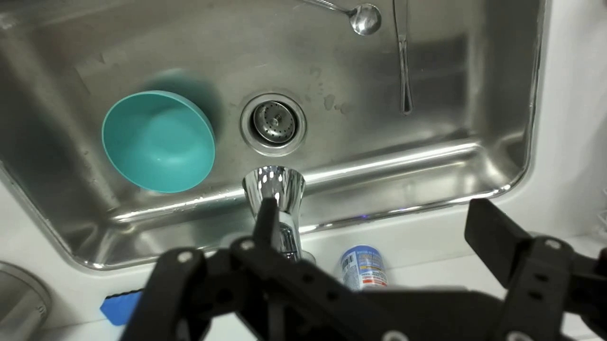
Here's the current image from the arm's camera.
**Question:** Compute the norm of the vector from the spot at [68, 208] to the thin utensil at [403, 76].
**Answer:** 59 centimetres

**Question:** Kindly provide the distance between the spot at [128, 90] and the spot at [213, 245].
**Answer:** 30 centimetres

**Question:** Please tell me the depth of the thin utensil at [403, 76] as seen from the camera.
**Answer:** 56 centimetres

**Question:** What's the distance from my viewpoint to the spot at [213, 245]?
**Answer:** 62 centimetres

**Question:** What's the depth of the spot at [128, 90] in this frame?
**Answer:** 56 centimetres

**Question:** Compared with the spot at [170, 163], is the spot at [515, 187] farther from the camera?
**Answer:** no

